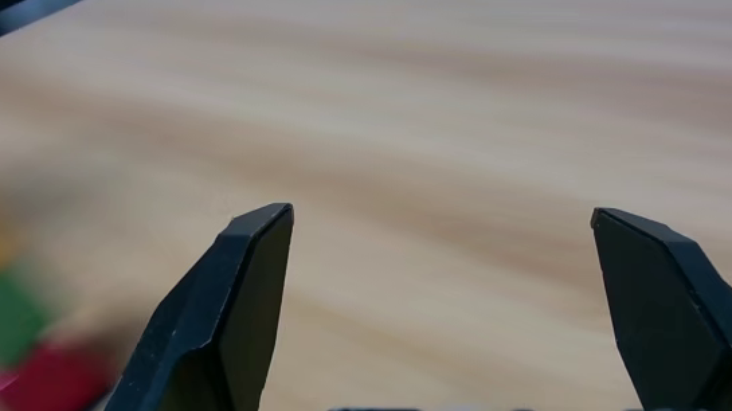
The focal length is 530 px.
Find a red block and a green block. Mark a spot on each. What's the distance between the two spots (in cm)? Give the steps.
Red block: pixel (58, 380), depth ≈ 22.9 cm
Green block: pixel (10, 313), depth ≈ 20.9 cm
Gap in the image plane ≈ 3.4 cm
Depth gap = 22.9 - 20.9 = 2.0 cm
Straight-line distance = sqrt(gap in the image plane^2 + depth gap^2) = sqrt(3.4^2 + 2.0^2) = 3.9 cm
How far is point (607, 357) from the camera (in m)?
0.22
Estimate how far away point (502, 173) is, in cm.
33.0
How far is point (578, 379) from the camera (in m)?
0.22
